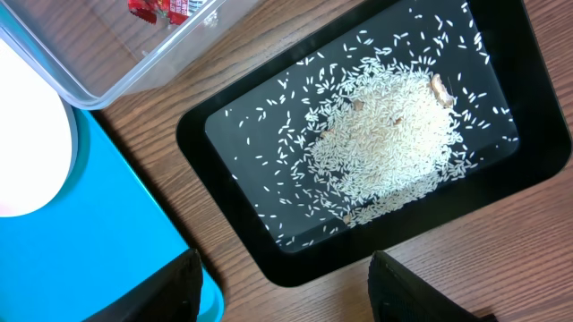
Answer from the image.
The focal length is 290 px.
pixel (519, 231) depth (from camera): 285 millimetres
camera depth of pixel (422, 192): 278 millimetres
3D distance between pixel (83, 105) and pixel (523, 116): 340 millimetres
